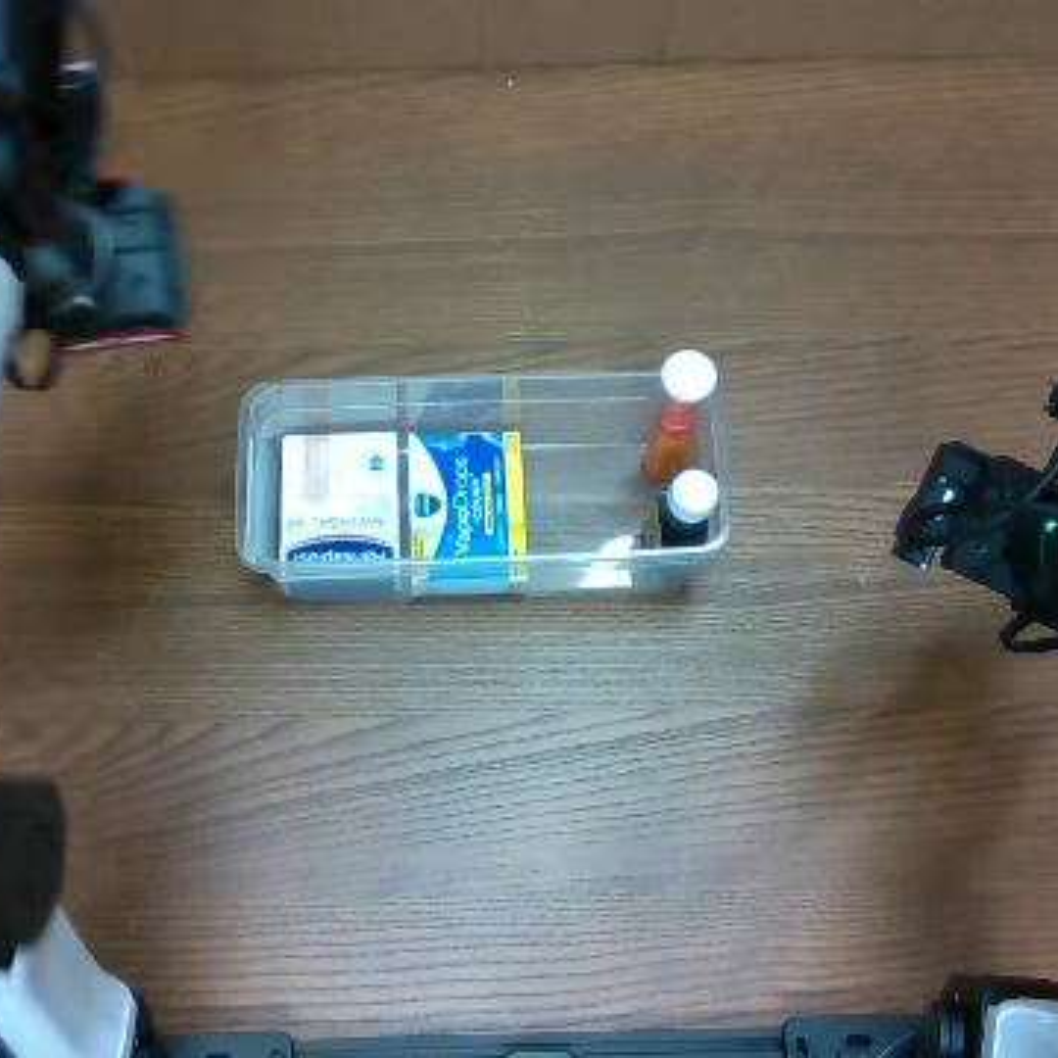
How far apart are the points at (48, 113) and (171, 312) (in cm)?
12.3
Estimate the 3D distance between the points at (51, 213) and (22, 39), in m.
0.080
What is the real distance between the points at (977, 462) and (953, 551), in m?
0.056
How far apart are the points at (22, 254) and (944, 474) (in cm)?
47.5
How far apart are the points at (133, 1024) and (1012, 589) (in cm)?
50.1
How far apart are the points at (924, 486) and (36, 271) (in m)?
0.459
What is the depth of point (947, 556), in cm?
69.2
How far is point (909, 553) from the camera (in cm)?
71.3
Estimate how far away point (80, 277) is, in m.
0.598
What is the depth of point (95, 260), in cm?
60.5
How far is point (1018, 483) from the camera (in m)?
0.691
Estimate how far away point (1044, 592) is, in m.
0.668
